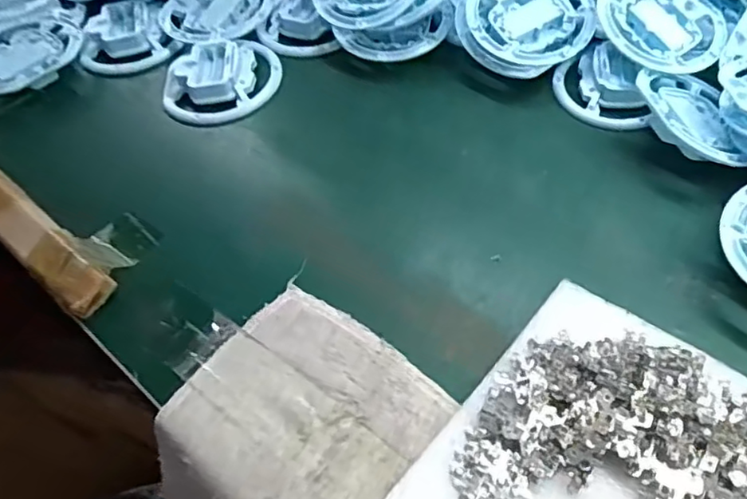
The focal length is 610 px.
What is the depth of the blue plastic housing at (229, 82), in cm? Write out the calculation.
Edges: (164, 82), (282, 81)
Physical size ≈ 10.1 cm
Size in pixels = √((282 - 164)² + (82 - 81)²) = 118 px
Depth = focal length × physical size / size in pixels = 610 × 10.1 / 118 = 52.2 cm
